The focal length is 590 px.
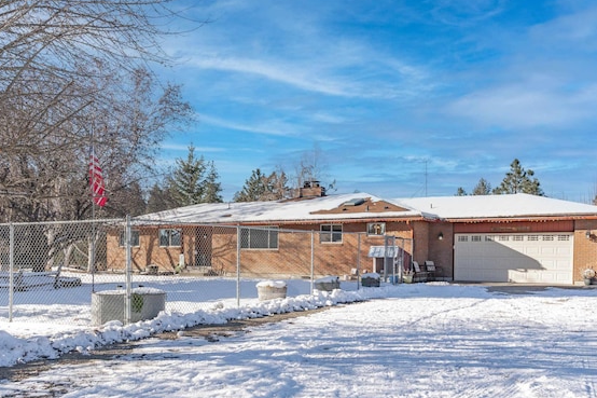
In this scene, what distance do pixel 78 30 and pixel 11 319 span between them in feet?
21.9

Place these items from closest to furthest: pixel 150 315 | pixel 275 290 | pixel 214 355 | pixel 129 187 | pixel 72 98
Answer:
1. pixel 72 98
2. pixel 214 355
3. pixel 150 315
4. pixel 275 290
5. pixel 129 187

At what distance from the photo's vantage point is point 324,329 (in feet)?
32.9

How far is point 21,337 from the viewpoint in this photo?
8669mm

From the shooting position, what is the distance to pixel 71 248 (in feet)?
99.0

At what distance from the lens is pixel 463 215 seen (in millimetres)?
24359

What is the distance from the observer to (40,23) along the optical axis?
5.63 metres

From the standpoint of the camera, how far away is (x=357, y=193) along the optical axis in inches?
1144

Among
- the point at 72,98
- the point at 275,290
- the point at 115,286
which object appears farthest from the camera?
the point at 115,286

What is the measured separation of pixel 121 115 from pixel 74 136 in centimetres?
133

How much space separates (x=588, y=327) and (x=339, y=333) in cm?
493

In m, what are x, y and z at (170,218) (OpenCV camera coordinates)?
(-6.22, 0.94, 28.60)

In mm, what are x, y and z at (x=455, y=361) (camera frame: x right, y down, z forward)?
(1992, 2069, 7589)

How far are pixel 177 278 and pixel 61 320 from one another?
1232 cm

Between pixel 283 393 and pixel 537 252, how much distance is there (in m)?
20.1

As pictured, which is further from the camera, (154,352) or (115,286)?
(115,286)

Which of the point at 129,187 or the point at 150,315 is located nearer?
the point at 150,315

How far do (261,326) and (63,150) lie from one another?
5.20 meters

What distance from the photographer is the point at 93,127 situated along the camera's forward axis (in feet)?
22.9

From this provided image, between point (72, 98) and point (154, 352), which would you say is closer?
point (72, 98)

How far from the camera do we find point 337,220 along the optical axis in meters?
24.9

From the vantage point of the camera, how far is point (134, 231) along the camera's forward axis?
30.0 m

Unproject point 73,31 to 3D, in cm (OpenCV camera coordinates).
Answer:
(-219, -163, 568)
